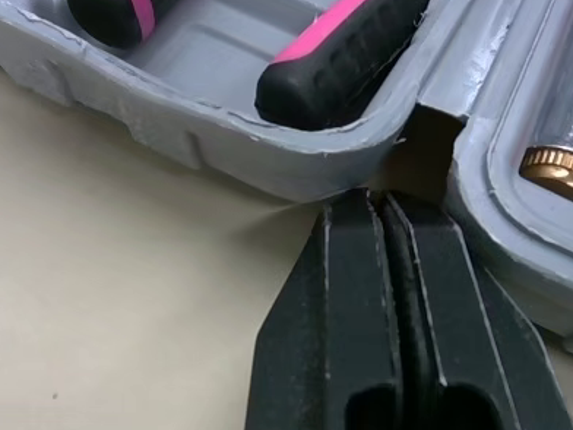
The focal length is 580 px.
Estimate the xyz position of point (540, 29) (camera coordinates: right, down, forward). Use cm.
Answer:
(4.2, -3.1, 9.2)

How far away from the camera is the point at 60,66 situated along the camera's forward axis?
0.306 feet

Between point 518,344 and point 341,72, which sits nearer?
point 518,344

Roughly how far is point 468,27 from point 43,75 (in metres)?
0.07

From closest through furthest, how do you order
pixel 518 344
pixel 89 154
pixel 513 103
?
pixel 518 344
pixel 513 103
pixel 89 154

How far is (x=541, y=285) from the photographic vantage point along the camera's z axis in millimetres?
74

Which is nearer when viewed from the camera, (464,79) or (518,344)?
(518,344)

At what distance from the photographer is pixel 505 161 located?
7.8 cm

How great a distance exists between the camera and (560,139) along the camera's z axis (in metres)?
0.09

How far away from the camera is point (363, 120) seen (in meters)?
0.08

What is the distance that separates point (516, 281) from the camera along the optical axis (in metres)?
0.08

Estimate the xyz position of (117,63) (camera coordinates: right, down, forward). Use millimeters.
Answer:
(-24, -22, 85)

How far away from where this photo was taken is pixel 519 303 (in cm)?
8.0

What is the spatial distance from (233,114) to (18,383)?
55 millimetres

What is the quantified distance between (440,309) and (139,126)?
2.31 inches

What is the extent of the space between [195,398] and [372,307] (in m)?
0.04

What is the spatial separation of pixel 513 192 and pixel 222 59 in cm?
6.1

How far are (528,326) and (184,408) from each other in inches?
2.13

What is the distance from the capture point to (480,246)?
7.5cm

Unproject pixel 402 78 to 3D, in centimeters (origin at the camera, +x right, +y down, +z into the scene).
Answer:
(1.7, -2.0, 8.4)

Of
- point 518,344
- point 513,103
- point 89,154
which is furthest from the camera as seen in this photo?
point 89,154

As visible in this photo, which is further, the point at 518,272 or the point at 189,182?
the point at 189,182

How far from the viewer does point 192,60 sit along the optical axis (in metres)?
0.11
